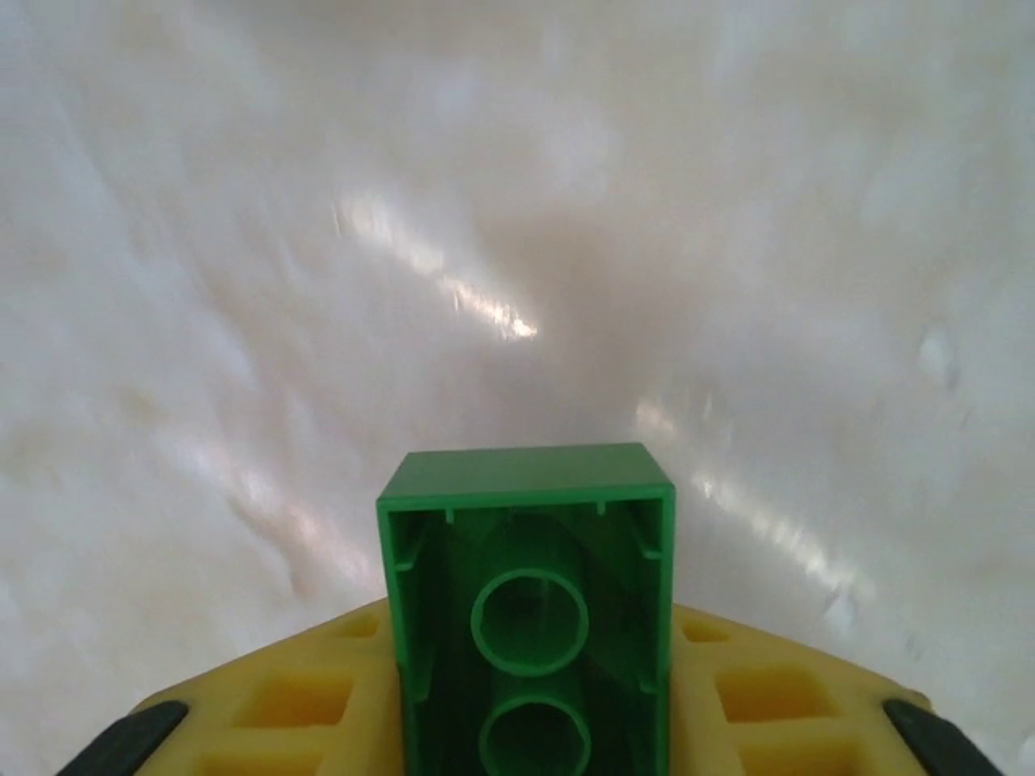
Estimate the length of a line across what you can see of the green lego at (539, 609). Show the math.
True size ~ 3.2 cm
Endpoints: (392, 609), (670, 609)
Size in pixels = 670 - 392 = 278 px
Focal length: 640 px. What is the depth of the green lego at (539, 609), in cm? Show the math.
Distance from the camera = focal length * true size / size in pixels = 640 * 3.2 / 278 = 7.4 cm
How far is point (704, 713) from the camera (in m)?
0.06
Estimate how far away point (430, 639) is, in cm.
8.3
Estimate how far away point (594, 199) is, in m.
0.13
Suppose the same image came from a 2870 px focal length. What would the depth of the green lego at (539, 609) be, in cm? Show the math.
Distance from the camera = focal length * true size / size in pixels = 2870 * 3.2 / 278 = 33.0 cm
